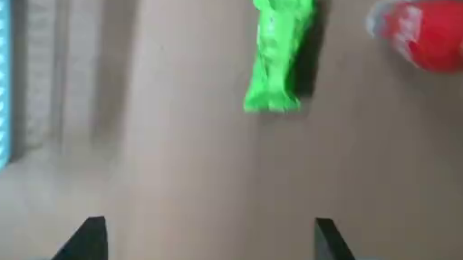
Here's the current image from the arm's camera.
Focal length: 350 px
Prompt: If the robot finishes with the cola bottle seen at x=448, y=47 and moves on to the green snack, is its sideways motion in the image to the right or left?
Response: Left

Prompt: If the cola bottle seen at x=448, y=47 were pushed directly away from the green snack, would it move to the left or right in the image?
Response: Right

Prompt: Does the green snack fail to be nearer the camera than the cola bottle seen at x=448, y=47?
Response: Yes

